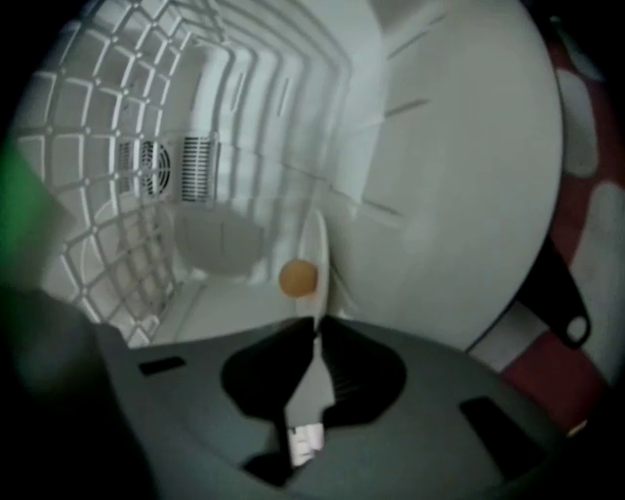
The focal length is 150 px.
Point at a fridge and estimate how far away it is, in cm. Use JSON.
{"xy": [245, 147], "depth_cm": 15.0}
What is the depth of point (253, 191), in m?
0.176
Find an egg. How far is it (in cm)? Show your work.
Location: (298, 278)
Endpoints: (298, 259), (298, 297)
Size in the image = 297 - 259 = 38 px
True size ~ 3.8 cm
Distance = focal length * true size / size in the image = 150 * 3.8 / 38 = 15.0 cm
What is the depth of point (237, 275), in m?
0.222
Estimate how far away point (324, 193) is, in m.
0.171
